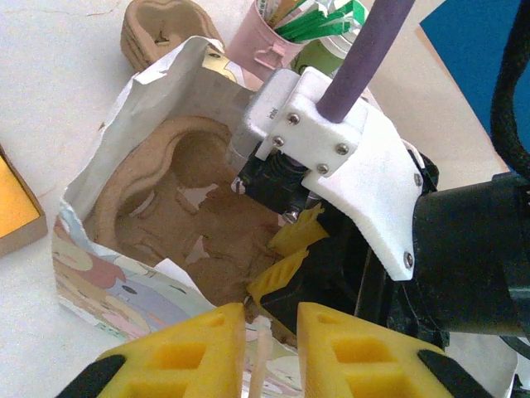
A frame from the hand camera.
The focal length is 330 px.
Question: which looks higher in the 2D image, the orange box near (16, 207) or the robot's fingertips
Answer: the orange box near (16, 207)

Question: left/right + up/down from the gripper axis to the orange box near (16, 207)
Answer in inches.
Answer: 8.7 inches left / 2.3 inches down

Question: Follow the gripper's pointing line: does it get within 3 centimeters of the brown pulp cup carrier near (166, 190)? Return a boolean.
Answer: false

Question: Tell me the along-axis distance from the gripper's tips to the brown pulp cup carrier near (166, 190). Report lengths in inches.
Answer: approximately 4.7 inches

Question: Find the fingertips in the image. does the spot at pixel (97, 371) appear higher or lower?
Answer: lower

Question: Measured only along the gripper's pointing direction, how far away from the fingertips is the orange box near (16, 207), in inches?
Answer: approximately 7.1 inches

